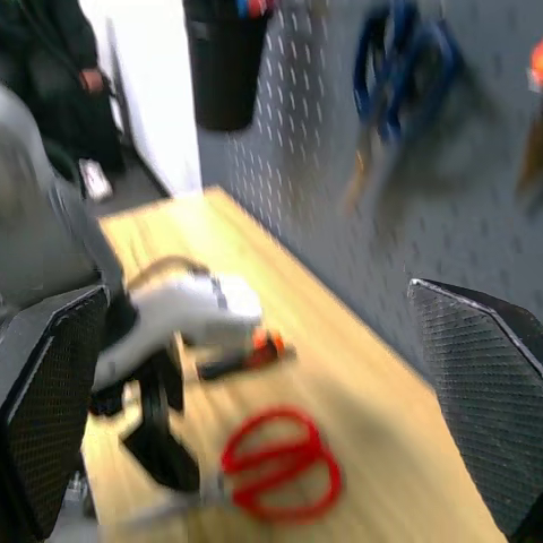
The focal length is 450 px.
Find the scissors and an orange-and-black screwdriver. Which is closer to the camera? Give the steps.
Scissors: at (398, 57), depth ≈ 27.8 cm
Orange-and-black screwdriver: at (267, 350), depth ≈ 43.3 cm
Depths: 27.8 < 43.3
Closer: scissors
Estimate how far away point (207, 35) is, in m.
0.385
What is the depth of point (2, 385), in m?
0.063
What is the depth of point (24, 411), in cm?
6.3
